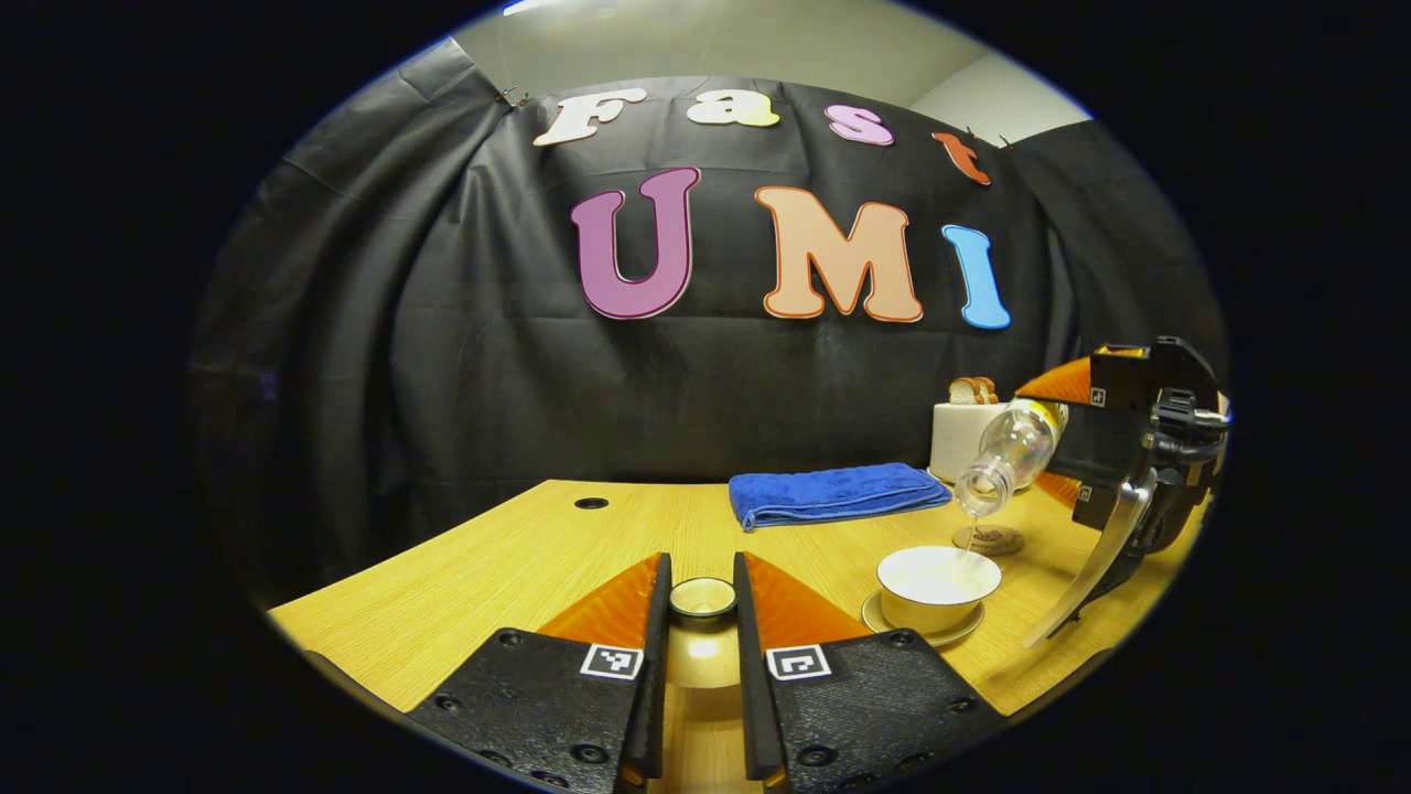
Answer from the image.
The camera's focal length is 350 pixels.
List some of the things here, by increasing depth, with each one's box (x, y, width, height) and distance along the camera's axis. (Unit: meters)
1. blue towel: [729, 463, 222, 70], 0.470 m
2. bread slice: [949, 377, 34, 28], 0.494 m
3. orange letter M: [755, 186, 168, 136], 0.561 m
4. blue letter I: [941, 225, 70, 104], 0.562 m
5. purple letter U: [571, 168, 129, 151], 0.592 m

